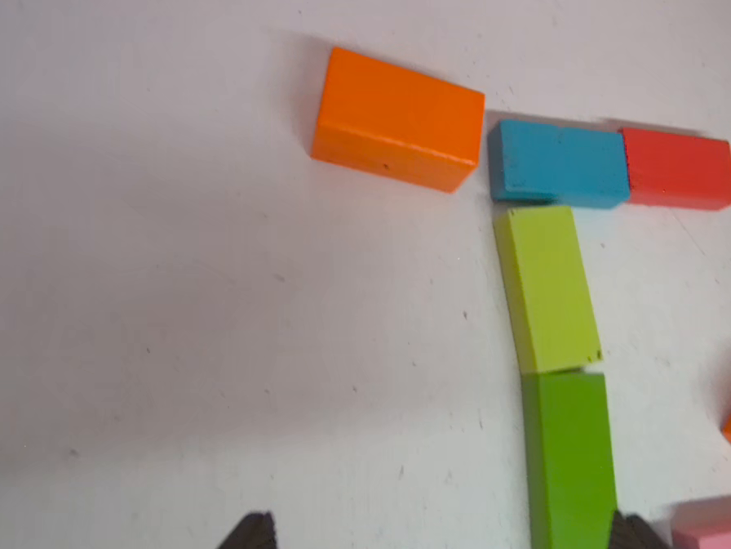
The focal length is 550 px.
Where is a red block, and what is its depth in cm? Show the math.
Position in the image: (681, 168)
Edge pixels: (675, 206), (683, 134)
Size in the image = √((683 − 675)² + (206 − 134)²) = 72 px
True size ≈ 3.2 cm
Depth = focal length × true size / size in the image = 550 × 3.2 / 72 = 24.4 cm
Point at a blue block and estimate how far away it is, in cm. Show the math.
Position in the image: (551, 165)
Edge pixels: (557, 203), (562, 126)
Size in the image = √((562 − 557)² + (203 − 126)²) = 77 px
True size ≈ 3.2 cm
Depth = focal length × true size / size in the image = 550 × 3.2 / 77 = 22.9 cm
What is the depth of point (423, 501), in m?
0.19
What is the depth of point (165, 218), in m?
0.19
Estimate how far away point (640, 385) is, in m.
0.23
